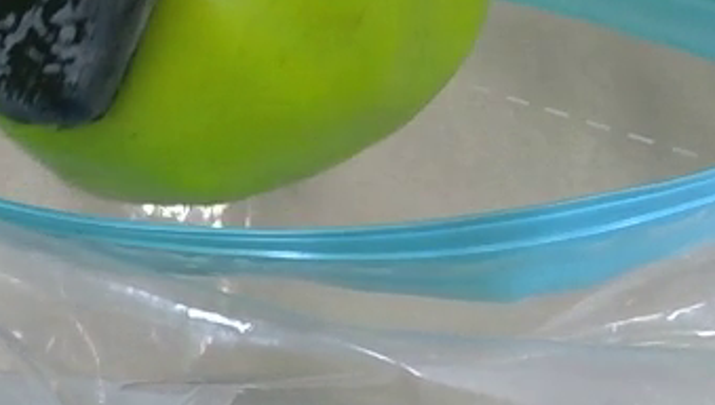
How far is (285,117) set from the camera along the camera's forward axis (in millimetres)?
90

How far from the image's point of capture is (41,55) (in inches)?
2.94

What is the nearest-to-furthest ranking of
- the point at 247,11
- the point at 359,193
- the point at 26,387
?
the point at 247,11, the point at 26,387, the point at 359,193

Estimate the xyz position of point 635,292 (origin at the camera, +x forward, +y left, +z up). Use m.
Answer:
(0.196, -0.055, -0.018)

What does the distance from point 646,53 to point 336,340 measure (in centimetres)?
9.1

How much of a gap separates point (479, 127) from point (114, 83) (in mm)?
134

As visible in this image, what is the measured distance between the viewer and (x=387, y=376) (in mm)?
189

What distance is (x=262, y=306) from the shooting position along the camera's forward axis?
7.26 inches

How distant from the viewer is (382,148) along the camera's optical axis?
0.201m

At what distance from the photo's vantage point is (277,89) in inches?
3.43

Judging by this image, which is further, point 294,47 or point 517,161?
point 517,161

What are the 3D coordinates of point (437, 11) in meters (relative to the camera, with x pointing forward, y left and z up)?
(0.098, -0.008, 0.019)

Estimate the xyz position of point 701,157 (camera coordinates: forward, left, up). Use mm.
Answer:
(210, -71, 9)

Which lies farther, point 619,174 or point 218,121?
point 619,174

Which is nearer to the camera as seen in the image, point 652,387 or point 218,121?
point 218,121

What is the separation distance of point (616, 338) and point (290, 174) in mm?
116

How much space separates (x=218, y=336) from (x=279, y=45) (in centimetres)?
10.8

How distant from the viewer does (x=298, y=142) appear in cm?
9.4

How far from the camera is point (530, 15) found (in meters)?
0.210

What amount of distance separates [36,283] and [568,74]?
0.396 feet

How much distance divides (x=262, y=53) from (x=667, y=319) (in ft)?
0.450

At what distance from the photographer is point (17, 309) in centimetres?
17.8

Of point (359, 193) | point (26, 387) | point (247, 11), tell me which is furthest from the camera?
point (359, 193)
